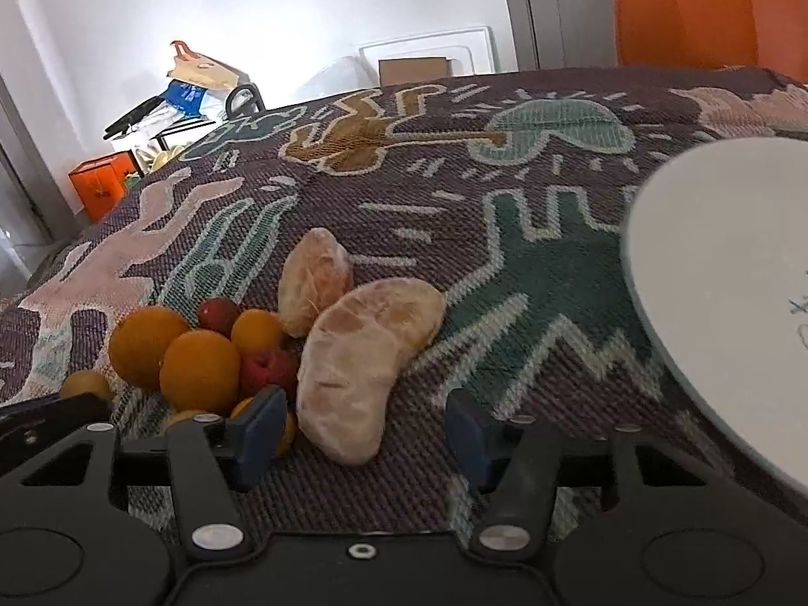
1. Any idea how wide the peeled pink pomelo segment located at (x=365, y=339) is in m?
Approx. 0.039 metres.
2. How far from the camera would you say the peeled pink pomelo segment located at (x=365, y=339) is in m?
Approx. 0.190 metres.
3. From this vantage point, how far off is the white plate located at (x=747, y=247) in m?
Approx. 0.168 metres.
